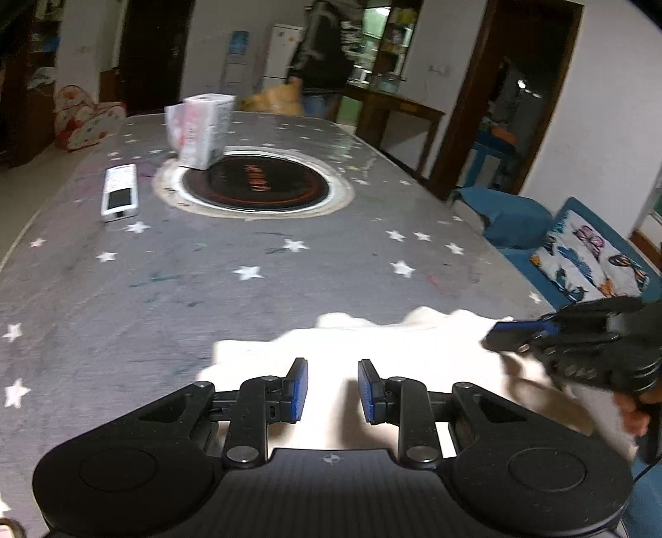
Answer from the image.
From where this photo was taken, how far away is the wrapped package seen at (203, 130)?
Options: 103 centimeters | 25 centimeters | 40 centimeters | 64 centimeters
=> 40 centimeters
Find the depth of the white garment seen at (372, 344).
Options: 21 centimeters | 63 centimeters | 30 centimeters | 44 centimeters
=> 21 centimeters
the depth at the remote seen at (120, 193)?
Options: 18 centimeters | 31 centimeters
=> 31 centimeters
which is deeper the spot at (270, 121) or the round inset burner seen at (255, 181)
Options: the round inset burner seen at (255, 181) | the spot at (270, 121)
=> the spot at (270, 121)
How far do you reckon the wrapped package seen at (203, 130) is from the white garment seen at (372, 344)?
Options: 81 centimeters | 41 centimeters
=> 41 centimeters
